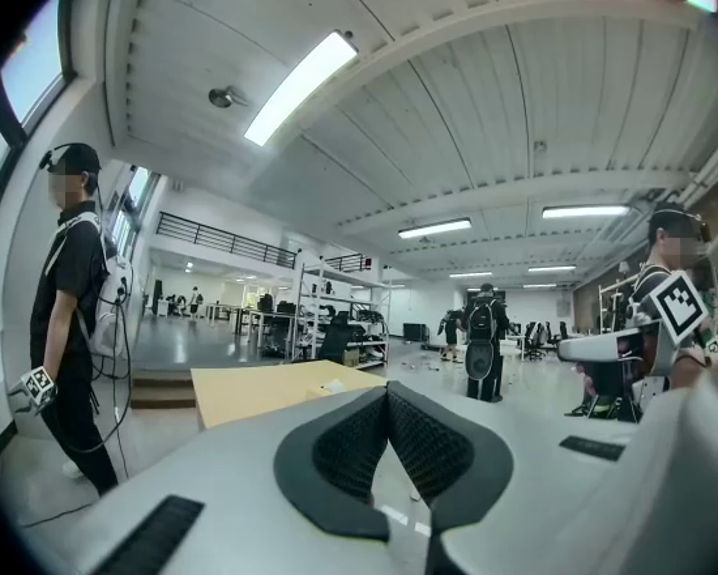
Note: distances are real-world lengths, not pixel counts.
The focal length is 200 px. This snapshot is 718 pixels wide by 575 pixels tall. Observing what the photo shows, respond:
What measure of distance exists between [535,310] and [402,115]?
23.052 ft

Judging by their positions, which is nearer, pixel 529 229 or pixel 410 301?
pixel 529 229

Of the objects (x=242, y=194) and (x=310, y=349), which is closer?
(x=242, y=194)

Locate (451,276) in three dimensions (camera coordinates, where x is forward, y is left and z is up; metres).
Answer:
(5.261, -2.635, 0.327)

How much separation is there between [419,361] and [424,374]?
1089mm

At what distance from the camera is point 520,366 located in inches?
156.07

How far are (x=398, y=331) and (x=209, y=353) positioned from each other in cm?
519.3

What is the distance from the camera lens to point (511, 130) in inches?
47.43

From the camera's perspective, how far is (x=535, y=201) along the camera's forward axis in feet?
6.489

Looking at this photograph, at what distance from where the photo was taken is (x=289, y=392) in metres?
0.898

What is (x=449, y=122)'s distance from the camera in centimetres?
134.8

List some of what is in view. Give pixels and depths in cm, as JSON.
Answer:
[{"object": "box", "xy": [332, 386], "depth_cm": 76.6}]

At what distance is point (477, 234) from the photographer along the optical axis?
341.9cm

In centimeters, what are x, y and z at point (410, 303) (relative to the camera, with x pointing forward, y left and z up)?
(612.0, -164.4, -52.5)

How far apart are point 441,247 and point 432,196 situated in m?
2.016

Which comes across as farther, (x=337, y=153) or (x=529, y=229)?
(x=529, y=229)

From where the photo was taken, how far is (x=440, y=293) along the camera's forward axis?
18.280 ft

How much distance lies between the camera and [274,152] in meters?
1.758
